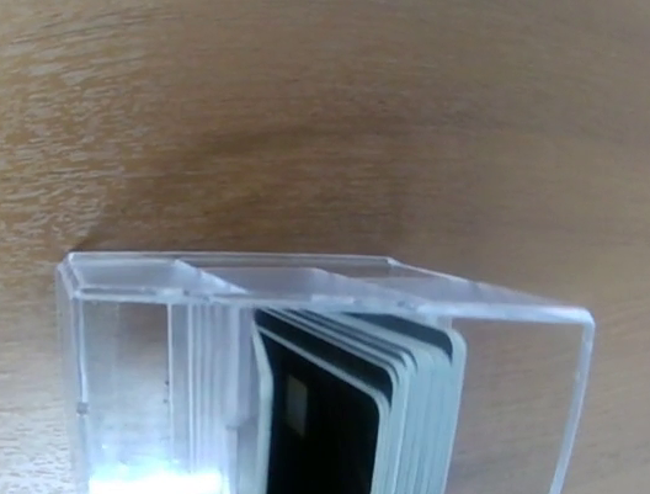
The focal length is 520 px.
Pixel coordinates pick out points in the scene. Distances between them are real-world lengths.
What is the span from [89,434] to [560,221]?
16.0cm

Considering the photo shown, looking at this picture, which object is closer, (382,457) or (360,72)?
(382,457)

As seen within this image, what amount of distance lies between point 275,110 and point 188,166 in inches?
1.09

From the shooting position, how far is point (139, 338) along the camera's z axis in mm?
133

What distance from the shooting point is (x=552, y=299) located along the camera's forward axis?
0.514ft

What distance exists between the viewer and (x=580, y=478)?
168 millimetres

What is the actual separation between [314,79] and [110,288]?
0.080m

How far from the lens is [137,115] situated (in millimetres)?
130

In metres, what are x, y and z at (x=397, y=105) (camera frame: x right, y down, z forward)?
(0.021, -0.040, 0.143)

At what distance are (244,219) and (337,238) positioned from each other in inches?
1.02

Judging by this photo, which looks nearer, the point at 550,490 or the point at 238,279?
the point at 238,279

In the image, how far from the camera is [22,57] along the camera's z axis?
0.401 ft

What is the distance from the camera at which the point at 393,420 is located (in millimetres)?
88

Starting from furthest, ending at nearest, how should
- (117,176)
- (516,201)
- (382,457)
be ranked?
(516,201), (117,176), (382,457)

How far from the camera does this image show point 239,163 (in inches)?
5.36

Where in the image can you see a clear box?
(132, 405)

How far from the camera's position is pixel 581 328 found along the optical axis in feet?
0.526

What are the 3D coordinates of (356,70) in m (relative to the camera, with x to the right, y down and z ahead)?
(0.010, -0.050, 0.140)
